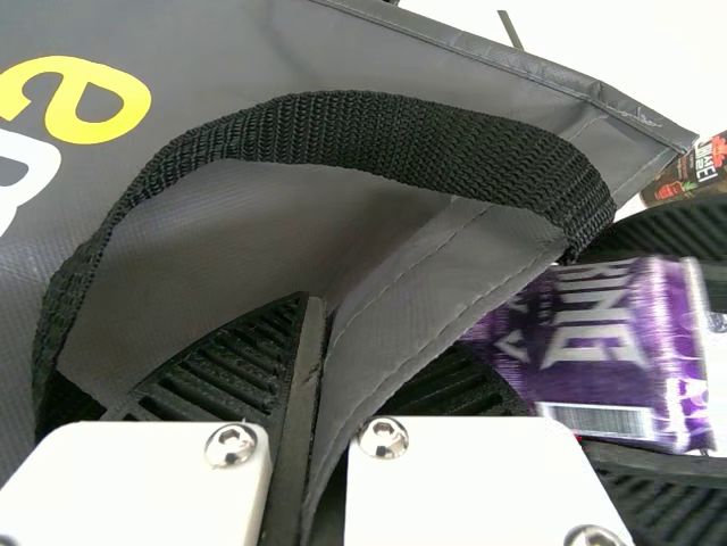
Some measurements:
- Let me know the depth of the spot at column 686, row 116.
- around 666 mm
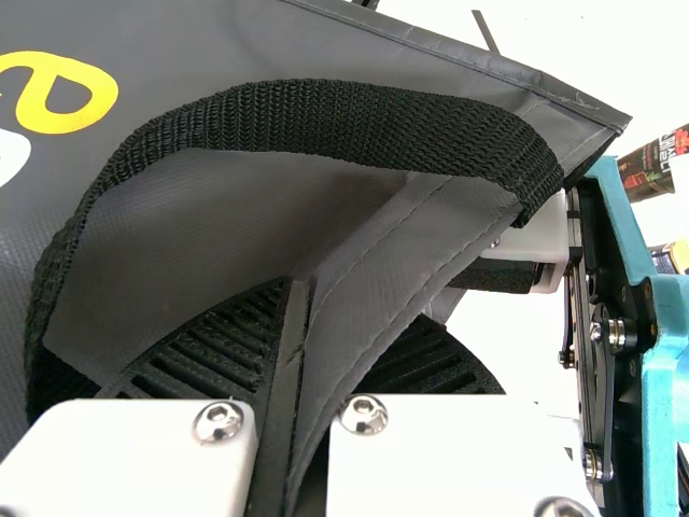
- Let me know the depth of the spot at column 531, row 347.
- around 443 mm
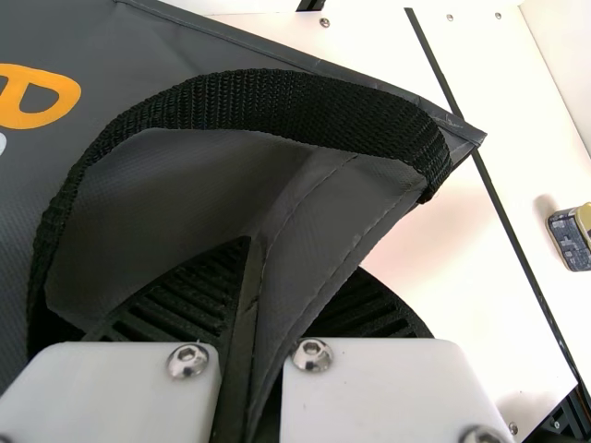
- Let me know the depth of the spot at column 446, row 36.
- around 568 mm
